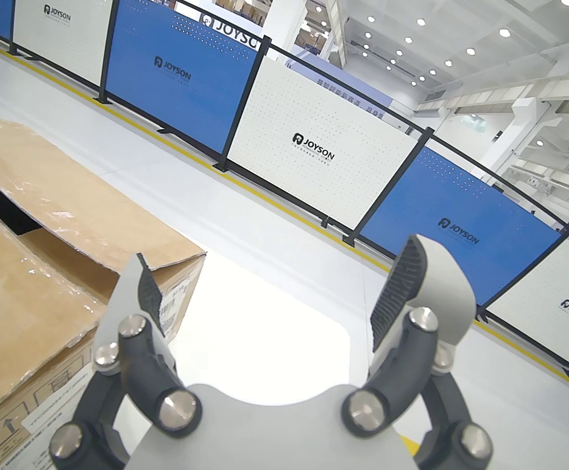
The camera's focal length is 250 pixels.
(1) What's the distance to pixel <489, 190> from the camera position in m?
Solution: 1.97 m
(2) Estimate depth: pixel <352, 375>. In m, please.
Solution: 1.26 m
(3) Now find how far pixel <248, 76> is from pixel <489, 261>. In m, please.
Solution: 2.58 m
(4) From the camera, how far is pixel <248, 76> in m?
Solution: 2.07 m
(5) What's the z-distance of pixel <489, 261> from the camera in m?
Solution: 2.16 m
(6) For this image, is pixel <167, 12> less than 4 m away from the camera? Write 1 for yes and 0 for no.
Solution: 1
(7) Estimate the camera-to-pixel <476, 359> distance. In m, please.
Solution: 1.88 m
